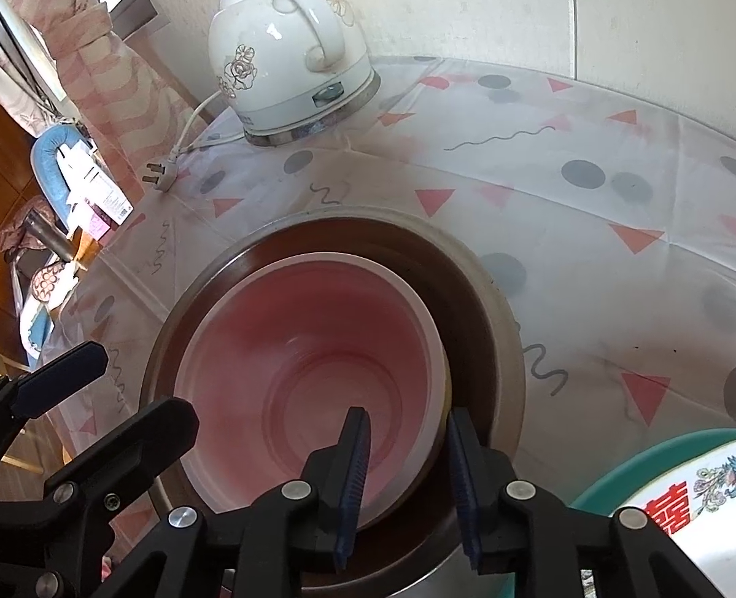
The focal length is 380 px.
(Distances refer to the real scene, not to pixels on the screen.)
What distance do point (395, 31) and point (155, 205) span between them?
1.087ft

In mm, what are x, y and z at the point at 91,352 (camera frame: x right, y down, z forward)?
(-136, 24, 147)

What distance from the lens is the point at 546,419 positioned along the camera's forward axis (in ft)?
0.493

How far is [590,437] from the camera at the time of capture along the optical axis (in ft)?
0.454

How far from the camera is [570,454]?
0.138 m

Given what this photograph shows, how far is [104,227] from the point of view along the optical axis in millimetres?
855

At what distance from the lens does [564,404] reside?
0.151 meters

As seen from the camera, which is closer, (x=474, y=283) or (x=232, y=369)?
(x=474, y=283)

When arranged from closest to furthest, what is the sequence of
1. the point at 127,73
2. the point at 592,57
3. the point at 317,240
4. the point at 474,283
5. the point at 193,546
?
the point at 193,546 → the point at 474,283 → the point at 317,240 → the point at 592,57 → the point at 127,73

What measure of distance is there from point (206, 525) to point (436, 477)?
7.6 cm

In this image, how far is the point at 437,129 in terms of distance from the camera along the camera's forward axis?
27.9 centimetres

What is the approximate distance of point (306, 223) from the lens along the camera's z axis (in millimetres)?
183

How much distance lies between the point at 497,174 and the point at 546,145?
5.0cm

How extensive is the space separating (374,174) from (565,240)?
5.73 inches

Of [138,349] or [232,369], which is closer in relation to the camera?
[232,369]

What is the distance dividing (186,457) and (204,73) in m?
0.681

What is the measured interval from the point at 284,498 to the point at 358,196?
0.222m

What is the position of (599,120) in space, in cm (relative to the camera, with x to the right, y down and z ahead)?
(18.2, -14.9, 23.9)

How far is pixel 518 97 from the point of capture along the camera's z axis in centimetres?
27.8

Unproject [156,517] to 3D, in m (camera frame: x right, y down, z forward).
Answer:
(-0.137, 0.133, 0.181)

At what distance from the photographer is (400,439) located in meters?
0.156

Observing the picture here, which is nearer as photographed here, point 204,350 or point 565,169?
point 204,350

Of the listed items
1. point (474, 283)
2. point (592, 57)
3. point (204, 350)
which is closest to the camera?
point (474, 283)
